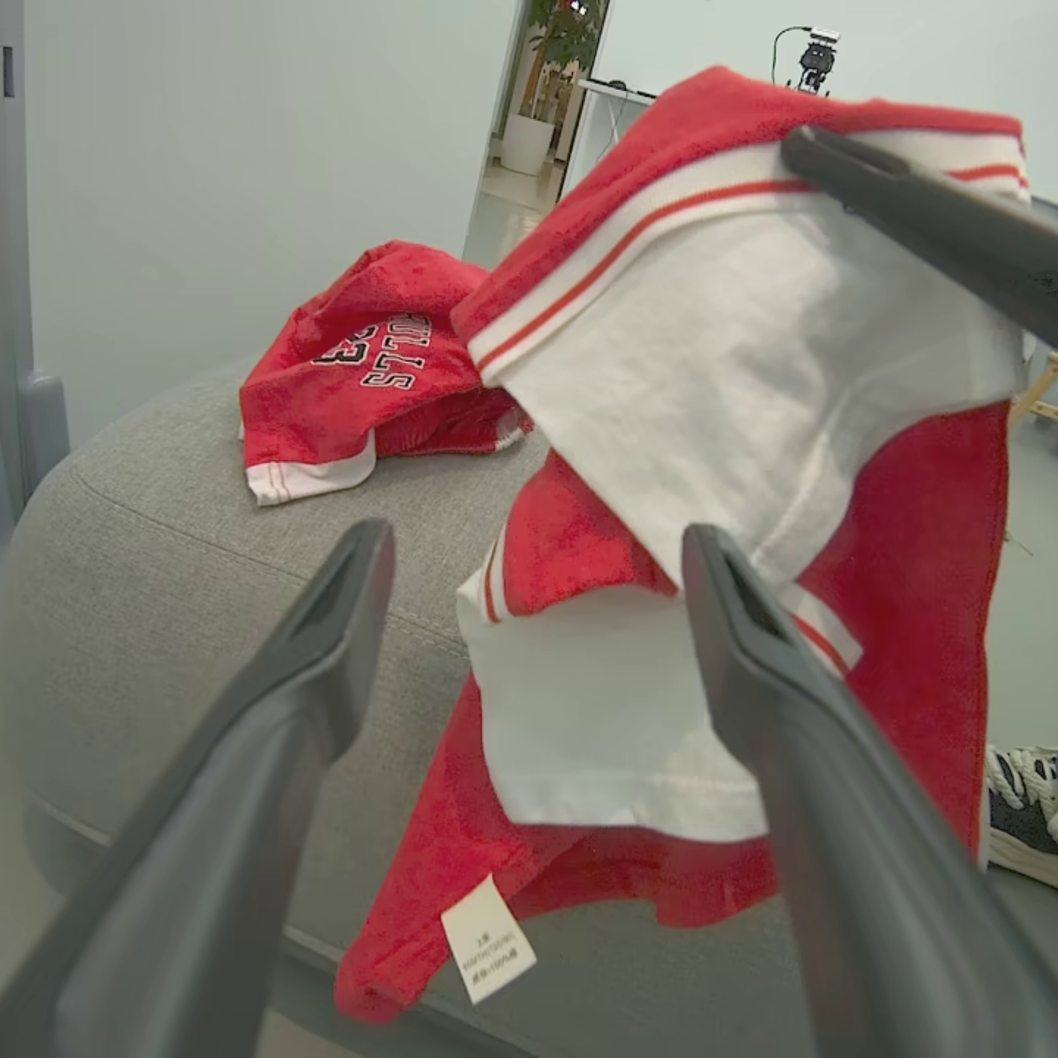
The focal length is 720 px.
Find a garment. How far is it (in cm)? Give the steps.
Location: (362, 391)
Opposite edges: (344, 273), (389, 454)
Size in the image = sqrt((389 - 344)^2 + (454 - 273)^2) = 187 px
True size ≈ 9.8 cm
Distance = focal length * true size / size in the image = 720 * 9.8 / 187 = 37.7 cm
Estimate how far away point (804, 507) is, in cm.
18.4
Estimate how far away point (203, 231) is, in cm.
75.2
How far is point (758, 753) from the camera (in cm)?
8.0
